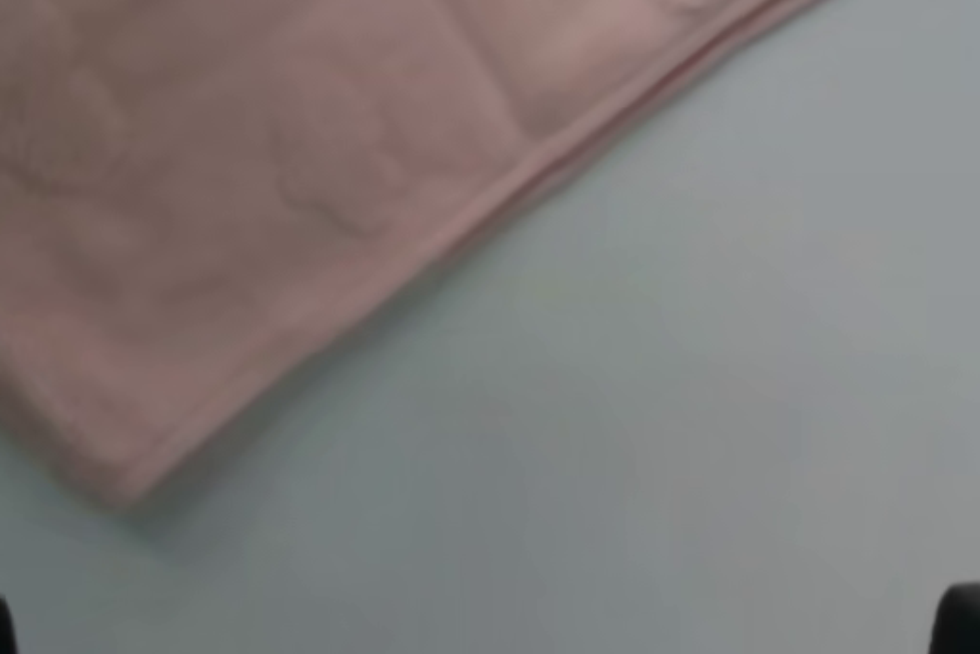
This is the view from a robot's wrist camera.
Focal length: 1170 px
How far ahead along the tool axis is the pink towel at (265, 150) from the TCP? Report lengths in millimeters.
133 mm ahead.
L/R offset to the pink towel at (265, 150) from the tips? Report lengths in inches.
About 1.3 in to the left.
